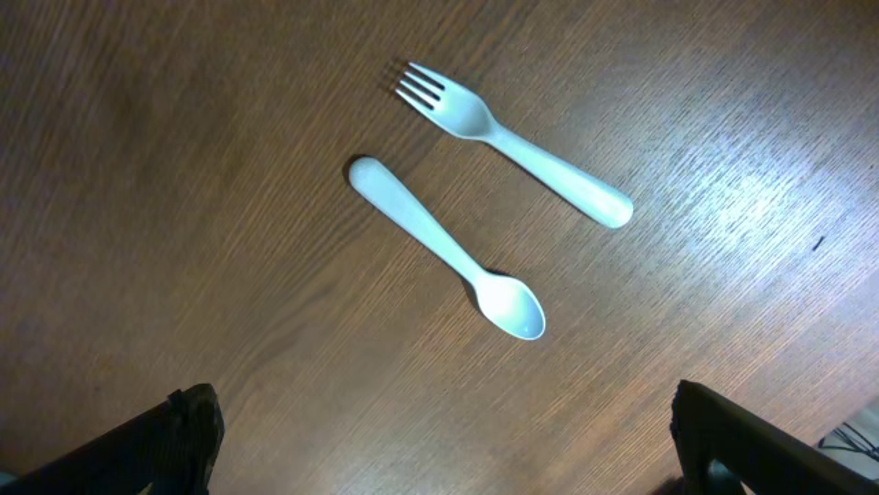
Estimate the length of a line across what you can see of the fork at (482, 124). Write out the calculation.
Real size ≈ 15.9 cm
Endpoints: (402, 77), (631, 214)
Apparent size = √((631 - 402)² + (214 - 77)²) = 267 px
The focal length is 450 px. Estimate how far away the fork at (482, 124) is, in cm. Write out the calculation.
Depth = focal length × real size / apparent size = 450 × 15.9 / 267 = 26.8 cm
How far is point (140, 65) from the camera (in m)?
0.247
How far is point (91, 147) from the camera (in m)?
0.261
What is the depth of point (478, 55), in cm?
24.8
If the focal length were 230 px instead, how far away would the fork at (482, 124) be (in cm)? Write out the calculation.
Depth = focal length × real size / apparent size = 230 × 15.9 / 267 = 13.7 cm
